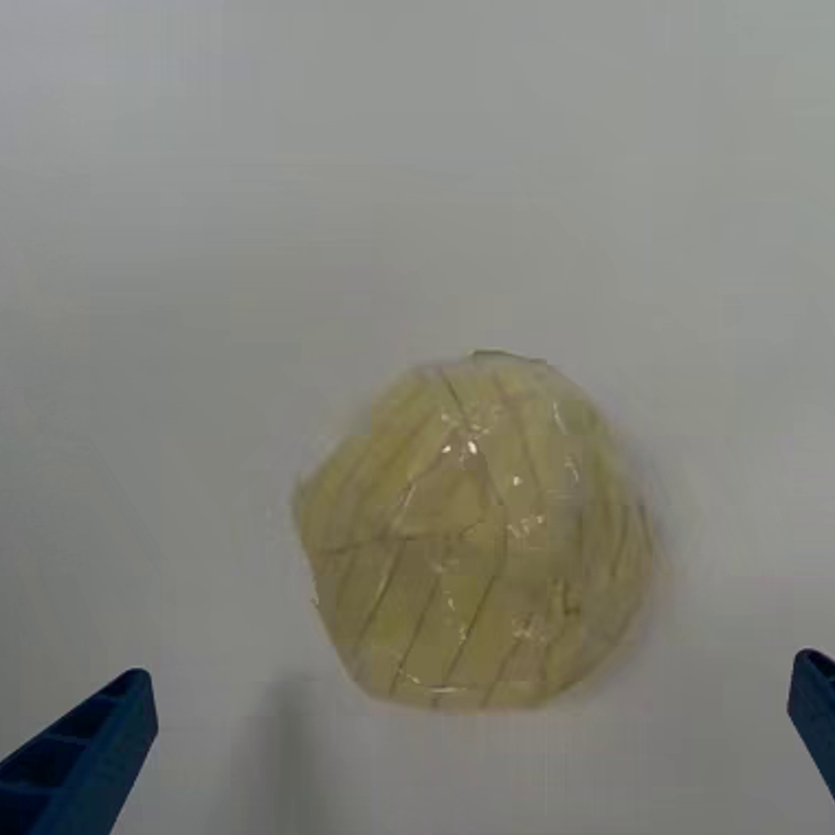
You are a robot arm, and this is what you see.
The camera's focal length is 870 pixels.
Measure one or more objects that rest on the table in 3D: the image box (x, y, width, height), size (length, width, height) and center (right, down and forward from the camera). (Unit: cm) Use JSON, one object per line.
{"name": "yellow paper ball", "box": [294, 352, 359, 358], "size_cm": [6.0, 5.7, 6.3], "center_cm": [0.9, 2.5, 16.5]}

